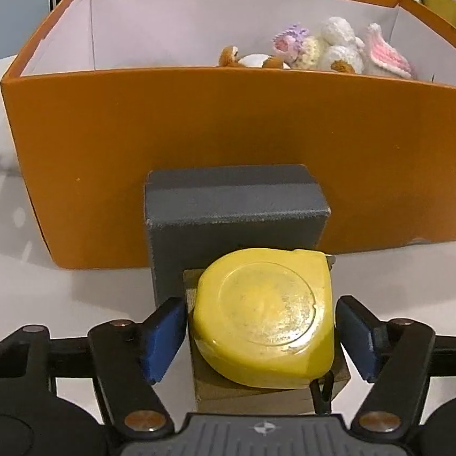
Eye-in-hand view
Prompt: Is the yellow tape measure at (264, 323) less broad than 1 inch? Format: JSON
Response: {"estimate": false}

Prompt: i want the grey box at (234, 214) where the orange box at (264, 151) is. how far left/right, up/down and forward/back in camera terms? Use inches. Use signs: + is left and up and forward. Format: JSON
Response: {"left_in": -0.4, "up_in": 1.1, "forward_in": 0.8}

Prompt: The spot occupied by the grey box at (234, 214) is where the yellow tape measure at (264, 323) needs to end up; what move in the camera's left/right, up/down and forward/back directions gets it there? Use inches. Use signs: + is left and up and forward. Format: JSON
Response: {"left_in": 0.4, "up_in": 1.3, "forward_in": 1.2}

